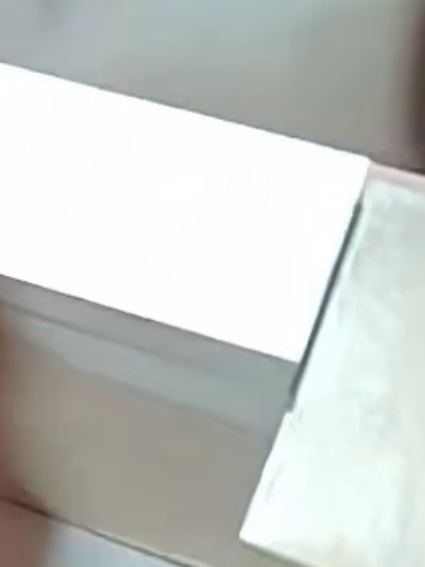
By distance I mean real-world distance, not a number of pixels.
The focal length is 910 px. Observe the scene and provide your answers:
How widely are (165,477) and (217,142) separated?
0.15 meters

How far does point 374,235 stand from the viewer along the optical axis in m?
0.35

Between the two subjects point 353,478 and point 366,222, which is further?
point 366,222

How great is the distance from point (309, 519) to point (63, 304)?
11.0 centimetres

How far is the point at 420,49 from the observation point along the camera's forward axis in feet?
6.43

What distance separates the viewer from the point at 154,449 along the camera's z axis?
1.241 feet

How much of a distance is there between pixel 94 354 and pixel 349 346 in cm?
9.1

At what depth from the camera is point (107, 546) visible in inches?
18.34

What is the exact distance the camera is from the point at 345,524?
27.4 cm

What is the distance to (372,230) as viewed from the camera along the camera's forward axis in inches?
13.66

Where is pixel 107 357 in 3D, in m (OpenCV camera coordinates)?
(-0.038, 0.027, 0.327)

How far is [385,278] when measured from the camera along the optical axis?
1.099 ft

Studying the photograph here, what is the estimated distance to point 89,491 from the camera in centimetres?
43.4

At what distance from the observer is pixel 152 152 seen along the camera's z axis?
360 millimetres

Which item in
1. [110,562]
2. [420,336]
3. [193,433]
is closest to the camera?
[420,336]

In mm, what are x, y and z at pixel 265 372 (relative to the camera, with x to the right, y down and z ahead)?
(18, 29, 300)

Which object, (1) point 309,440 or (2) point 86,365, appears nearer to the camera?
(1) point 309,440

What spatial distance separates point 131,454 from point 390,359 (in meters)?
0.13

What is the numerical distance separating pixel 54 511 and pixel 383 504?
0.760 feet

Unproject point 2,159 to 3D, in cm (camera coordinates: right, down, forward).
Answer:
(-8.0, -4.6, 35.5)

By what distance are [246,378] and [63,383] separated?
0.09m

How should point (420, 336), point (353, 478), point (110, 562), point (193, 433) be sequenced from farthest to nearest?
point (110, 562) → point (193, 433) → point (420, 336) → point (353, 478)
